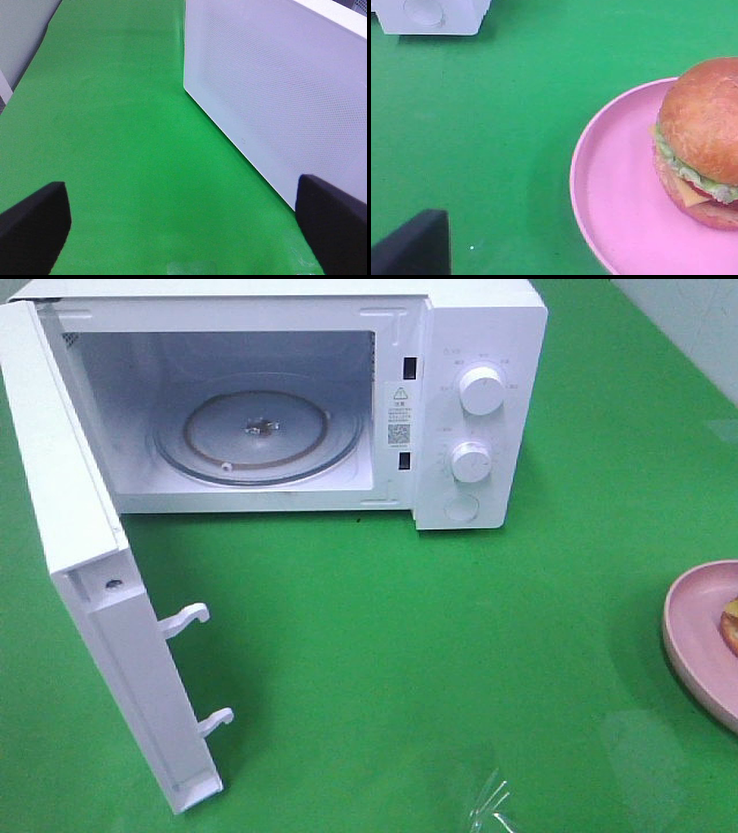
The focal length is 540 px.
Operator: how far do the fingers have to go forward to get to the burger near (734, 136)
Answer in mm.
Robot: I'd say 193 mm.
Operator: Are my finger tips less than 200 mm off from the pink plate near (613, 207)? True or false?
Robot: False.
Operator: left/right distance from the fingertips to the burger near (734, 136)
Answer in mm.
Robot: 76 mm to the right or so.
